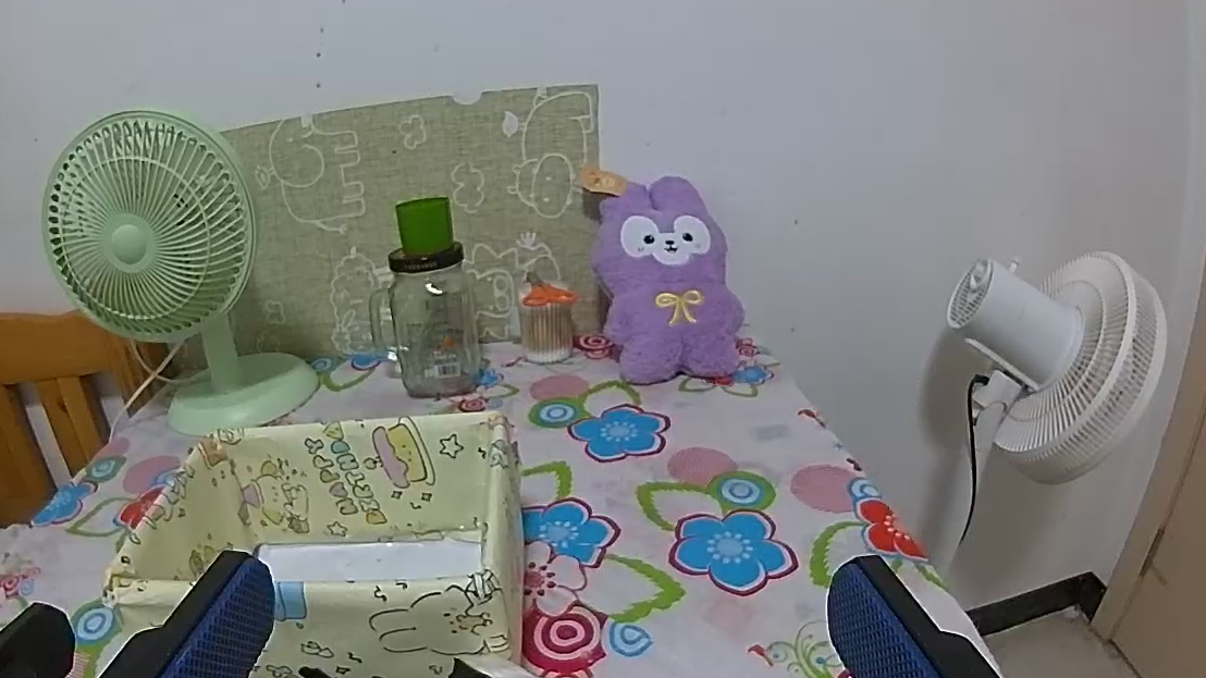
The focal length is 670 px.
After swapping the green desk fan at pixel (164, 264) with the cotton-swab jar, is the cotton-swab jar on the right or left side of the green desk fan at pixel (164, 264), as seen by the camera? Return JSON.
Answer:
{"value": "left"}
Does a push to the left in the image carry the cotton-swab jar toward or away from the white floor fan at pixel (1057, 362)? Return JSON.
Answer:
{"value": "away from"}
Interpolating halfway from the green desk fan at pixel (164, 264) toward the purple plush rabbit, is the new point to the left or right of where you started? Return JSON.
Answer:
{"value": "right"}
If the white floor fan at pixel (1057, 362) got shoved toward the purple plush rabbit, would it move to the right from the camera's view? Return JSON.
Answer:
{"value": "no"}
